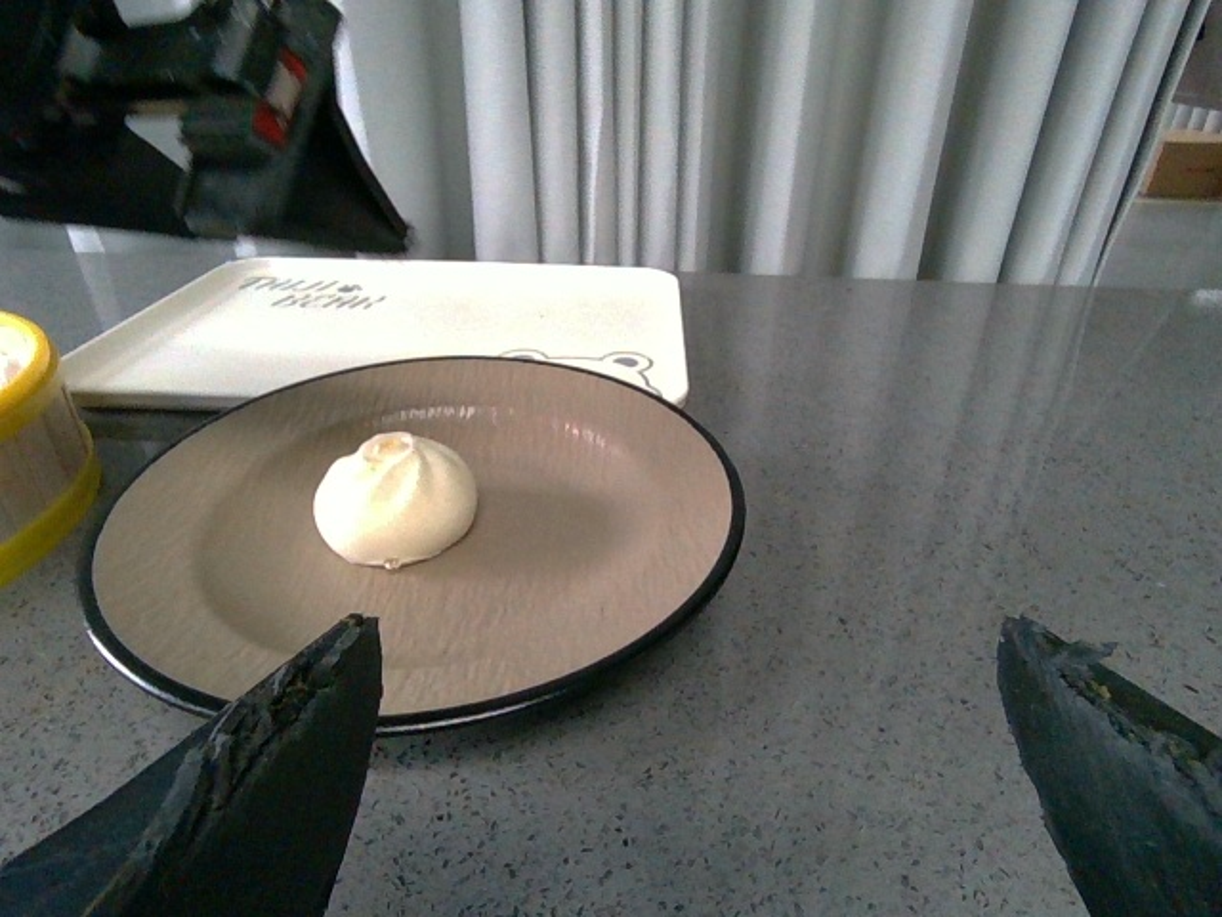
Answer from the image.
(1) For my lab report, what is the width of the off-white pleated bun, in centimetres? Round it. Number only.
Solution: 6
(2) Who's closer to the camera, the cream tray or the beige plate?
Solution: beige plate
